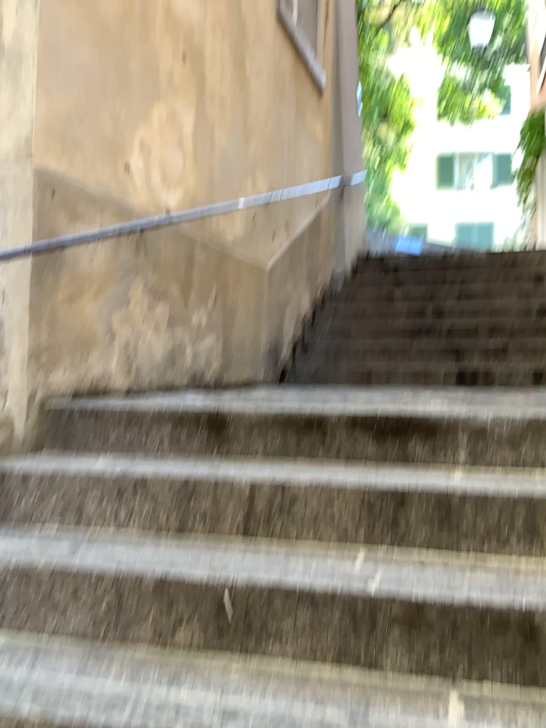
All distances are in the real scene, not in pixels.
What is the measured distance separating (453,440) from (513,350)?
297cm

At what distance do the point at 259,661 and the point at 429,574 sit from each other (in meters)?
0.40

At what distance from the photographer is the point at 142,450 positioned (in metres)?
2.15

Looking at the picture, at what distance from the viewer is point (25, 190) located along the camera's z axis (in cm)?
224

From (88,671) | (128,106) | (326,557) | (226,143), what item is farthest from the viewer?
(226,143)

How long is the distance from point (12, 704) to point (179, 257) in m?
2.30

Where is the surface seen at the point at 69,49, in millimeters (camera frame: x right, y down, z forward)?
(-707, -1088, 2450)

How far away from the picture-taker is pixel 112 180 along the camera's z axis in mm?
2694

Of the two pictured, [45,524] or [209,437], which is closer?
[45,524]

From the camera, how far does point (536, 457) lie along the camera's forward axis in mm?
1884

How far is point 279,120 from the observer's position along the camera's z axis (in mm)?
4909

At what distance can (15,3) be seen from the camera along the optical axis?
229cm

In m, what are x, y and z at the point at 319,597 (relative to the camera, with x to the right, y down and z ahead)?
(0.09, 0.46, 1.42)

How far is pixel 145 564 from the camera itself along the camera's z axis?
5.14 feet

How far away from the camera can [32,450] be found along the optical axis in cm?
221

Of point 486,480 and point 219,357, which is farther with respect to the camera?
point 219,357

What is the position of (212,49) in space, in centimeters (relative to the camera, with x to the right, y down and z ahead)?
(-32, -165, 371)

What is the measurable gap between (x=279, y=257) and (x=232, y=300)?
967 millimetres

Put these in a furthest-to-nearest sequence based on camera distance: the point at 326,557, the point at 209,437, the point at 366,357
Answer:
the point at 366,357 > the point at 209,437 > the point at 326,557

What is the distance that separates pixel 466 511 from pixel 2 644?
41.8 inches

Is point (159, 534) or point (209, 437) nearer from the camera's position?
point (159, 534)

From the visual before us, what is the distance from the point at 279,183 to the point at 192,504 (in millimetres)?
3431

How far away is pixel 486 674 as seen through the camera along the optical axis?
4.40 feet
